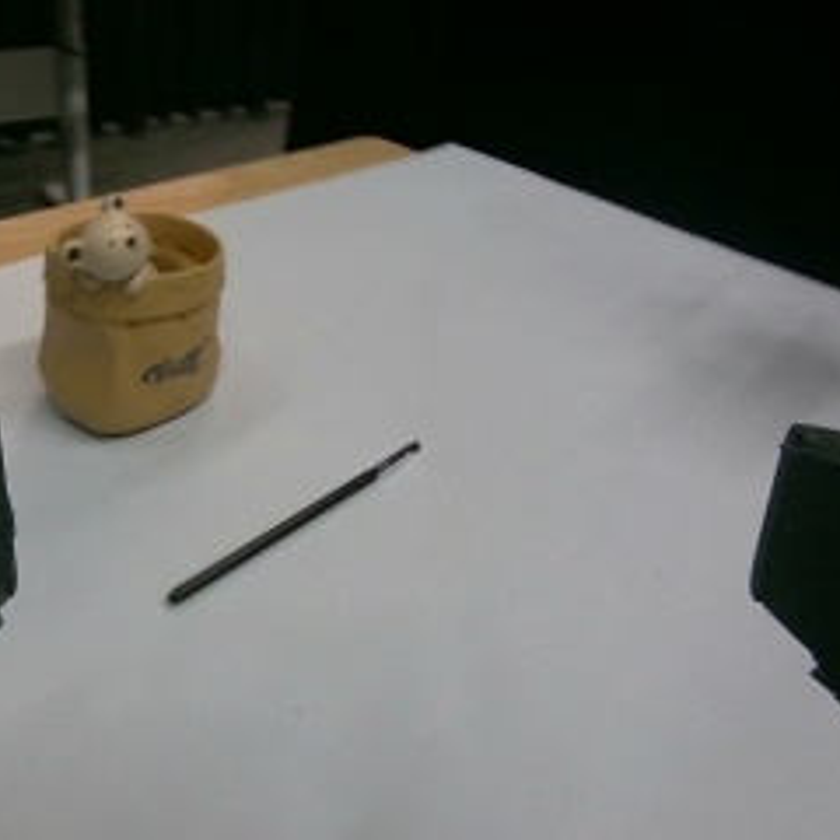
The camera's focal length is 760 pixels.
- Before the grasp: does the tan pot fit within a 3 centimeters grip aperture?
- No.
- i need the depth for the tan pot
- The tan pot sits about 31.9 centimeters away.
- Find the distance between the black brush and the camera.
- It's roughly 31.5 centimeters from the lens.
